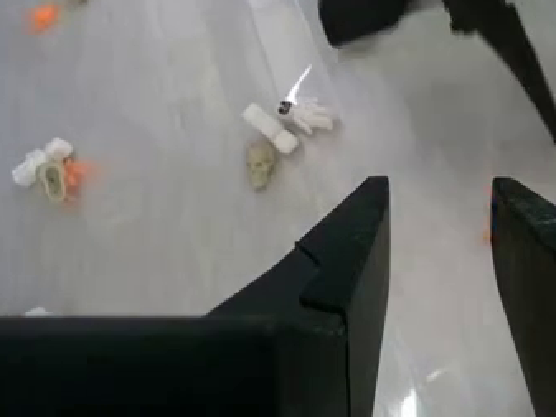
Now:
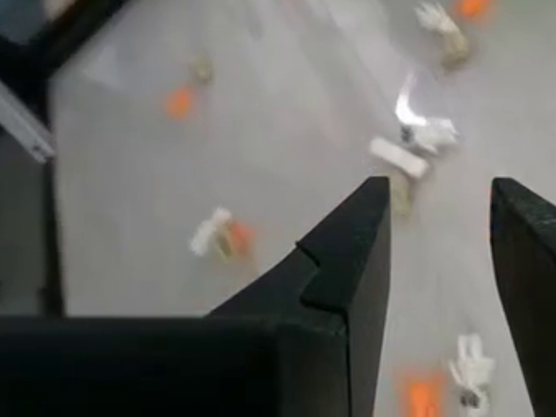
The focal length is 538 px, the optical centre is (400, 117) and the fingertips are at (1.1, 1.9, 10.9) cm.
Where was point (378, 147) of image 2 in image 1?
[252, 115]
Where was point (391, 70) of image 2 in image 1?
[284, 43]
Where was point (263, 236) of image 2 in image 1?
[102, 178]
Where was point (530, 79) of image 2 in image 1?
[421, 85]
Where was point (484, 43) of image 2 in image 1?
[387, 41]
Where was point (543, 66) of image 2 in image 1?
[437, 76]
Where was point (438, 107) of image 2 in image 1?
[323, 90]
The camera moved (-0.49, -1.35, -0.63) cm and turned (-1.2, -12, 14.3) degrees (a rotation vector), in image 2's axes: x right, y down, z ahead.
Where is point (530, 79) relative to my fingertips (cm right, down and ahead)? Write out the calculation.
Same point in image 1: (421, 85)
Lens distortion: small
With the camera's turn undone = (421, 85) rotated by (1.2, 12, -14.3) degrees = (525, 54)
Shift in y = 54 - 79 = -25 px
Pixels from centre = 54 - 117 = -63 px
Depth = (focal length · move down - pixels from centre · move ahead) / shift = (538 · (-1.35) - (-63) · (-0.63)) / (-25) = (-726.3 - 39.69) / (-25) = -765.99 / (-25) = 30.6 cm
Right of the camera = (x - centre x) · depth / focal length = (530 - 400) · 30.6 / 538 = 7.4 cm
Down from the camera = (y - centre y) · depth / focal length = (79 - 117) · 30.6 / 538 = -2.2 cm
Offset = (right, down, depth) - fingertips = (7.4, -2.2, 30.6) - (1.1, 1.9, 10.9) = (6.3, -4.1, 19.7) cm
Between the fingers? no
